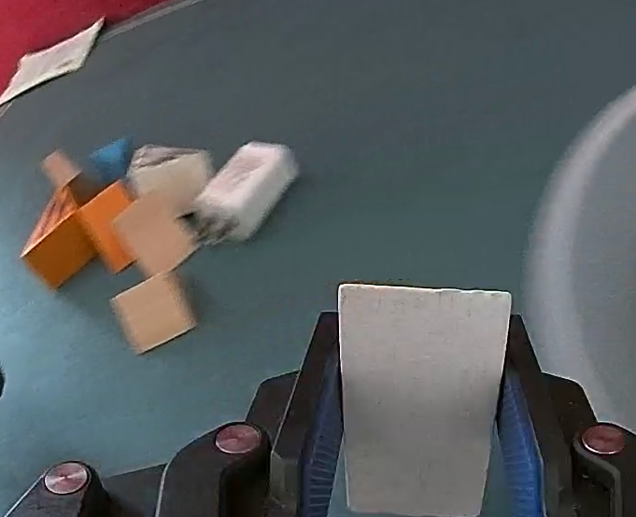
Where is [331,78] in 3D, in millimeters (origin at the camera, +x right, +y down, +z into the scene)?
(7, -113, 352)

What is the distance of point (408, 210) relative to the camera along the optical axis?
0.25 metres

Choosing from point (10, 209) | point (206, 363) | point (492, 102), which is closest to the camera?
point (206, 363)

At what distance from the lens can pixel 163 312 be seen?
253mm

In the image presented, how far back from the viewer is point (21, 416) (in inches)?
10.08

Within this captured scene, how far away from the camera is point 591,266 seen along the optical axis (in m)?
0.17

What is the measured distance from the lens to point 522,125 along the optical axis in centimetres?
25.5

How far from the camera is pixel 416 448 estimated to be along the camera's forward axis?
0.11m

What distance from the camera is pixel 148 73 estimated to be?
479mm

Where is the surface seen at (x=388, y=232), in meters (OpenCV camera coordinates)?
(0.030, -0.011, 0.244)

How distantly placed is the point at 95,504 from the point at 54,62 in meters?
0.65

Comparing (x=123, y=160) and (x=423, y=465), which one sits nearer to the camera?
(x=423, y=465)

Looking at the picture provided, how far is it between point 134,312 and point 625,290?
0.20 meters

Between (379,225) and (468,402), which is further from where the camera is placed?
(379,225)

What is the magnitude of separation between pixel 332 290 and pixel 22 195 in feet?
1.01

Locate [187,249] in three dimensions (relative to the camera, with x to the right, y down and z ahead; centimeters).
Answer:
(-6.6, -0.3, 28.6)

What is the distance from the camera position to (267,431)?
91 millimetres

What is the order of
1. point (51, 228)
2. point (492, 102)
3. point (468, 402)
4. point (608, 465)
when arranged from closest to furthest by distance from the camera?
point (608, 465) → point (468, 402) → point (492, 102) → point (51, 228)

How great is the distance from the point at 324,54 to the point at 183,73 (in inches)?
5.33

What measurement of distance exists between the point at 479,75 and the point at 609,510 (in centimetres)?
27.0

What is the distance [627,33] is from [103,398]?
0.33m

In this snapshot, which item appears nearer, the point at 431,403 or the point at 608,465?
the point at 608,465

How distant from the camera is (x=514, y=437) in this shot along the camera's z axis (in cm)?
9.3
